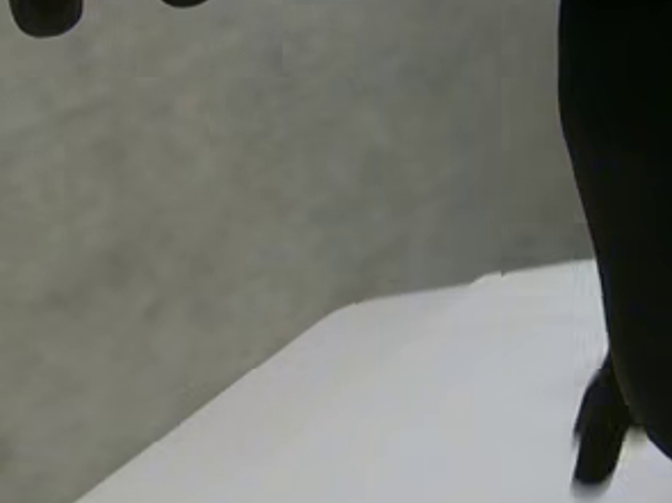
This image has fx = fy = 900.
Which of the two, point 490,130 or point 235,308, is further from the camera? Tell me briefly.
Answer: Given point 490,130 and point 235,308, the farther one from the lens is point 490,130.
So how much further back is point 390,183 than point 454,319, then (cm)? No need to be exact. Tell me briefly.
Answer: From the camera, point 390,183 is more distant than point 454,319 by 32 cm.
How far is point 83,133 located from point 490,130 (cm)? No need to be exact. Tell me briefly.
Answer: distance from point 83,133 to point 490,130 is roughly 67 cm
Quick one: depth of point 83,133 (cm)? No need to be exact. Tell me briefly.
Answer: From the lens, point 83,133 is about 80 cm away.
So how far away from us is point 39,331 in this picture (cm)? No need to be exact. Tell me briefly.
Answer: Looking through the camera, point 39,331 is about 74 cm away.
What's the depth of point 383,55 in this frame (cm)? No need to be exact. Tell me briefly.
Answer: The distance between the lens and point 383,55 is 115 cm.
